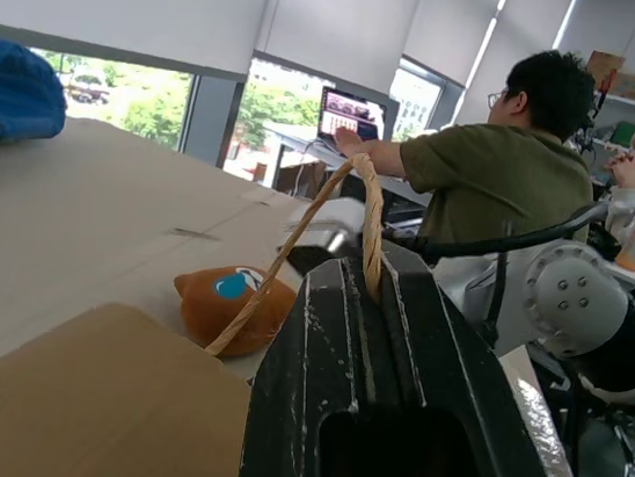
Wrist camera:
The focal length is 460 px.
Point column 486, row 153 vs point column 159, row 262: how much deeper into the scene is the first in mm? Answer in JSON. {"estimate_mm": 523}
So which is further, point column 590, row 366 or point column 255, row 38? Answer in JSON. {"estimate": "point column 255, row 38"}
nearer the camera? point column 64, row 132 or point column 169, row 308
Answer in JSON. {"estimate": "point column 169, row 308"}
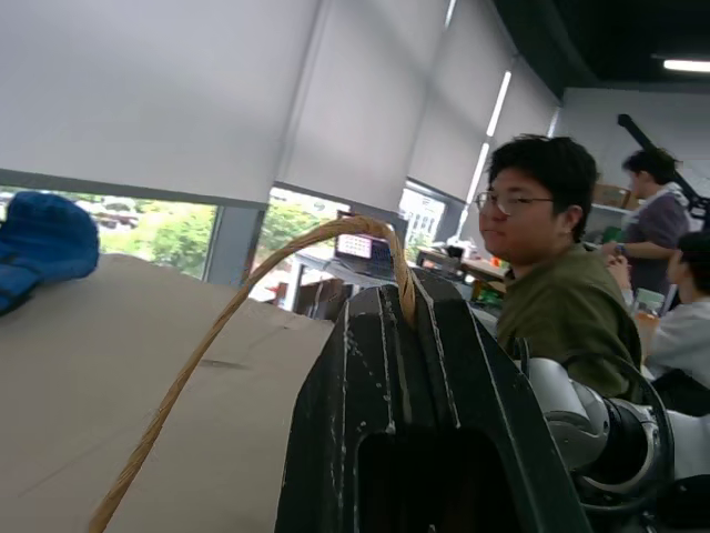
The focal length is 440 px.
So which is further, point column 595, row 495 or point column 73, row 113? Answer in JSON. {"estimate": "point column 73, row 113"}
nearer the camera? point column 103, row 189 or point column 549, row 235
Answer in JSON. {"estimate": "point column 549, row 235"}
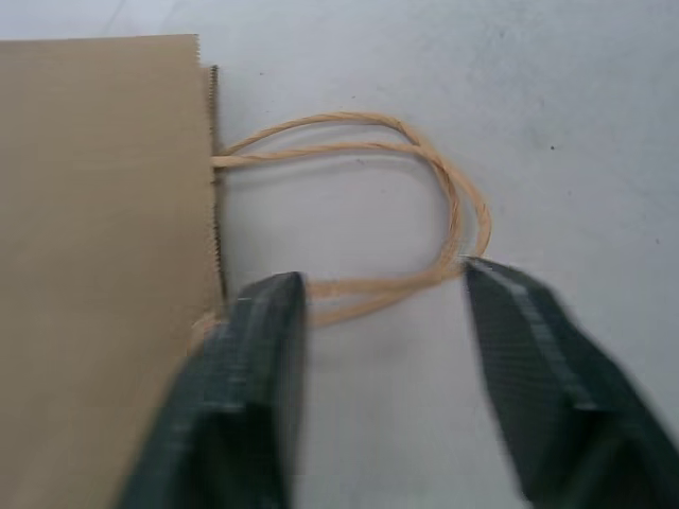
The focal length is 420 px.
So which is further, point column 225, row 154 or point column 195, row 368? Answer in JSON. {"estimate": "point column 225, row 154"}
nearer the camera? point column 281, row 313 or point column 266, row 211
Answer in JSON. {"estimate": "point column 281, row 313"}
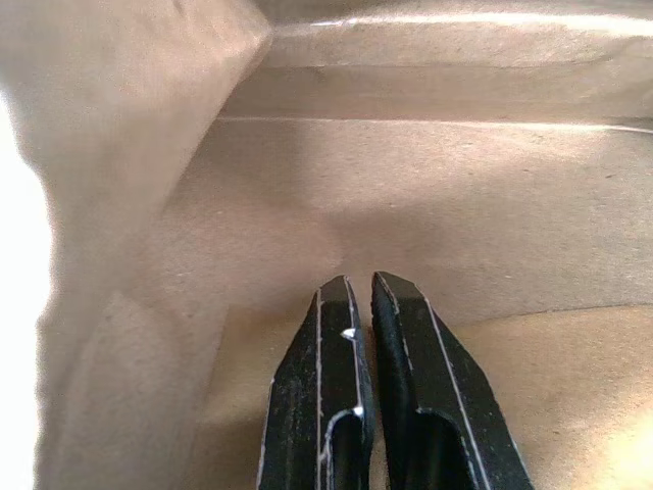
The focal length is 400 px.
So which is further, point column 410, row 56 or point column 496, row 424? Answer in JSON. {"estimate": "point column 410, row 56"}
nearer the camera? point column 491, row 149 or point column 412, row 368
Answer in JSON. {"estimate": "point column 412, row 368"}
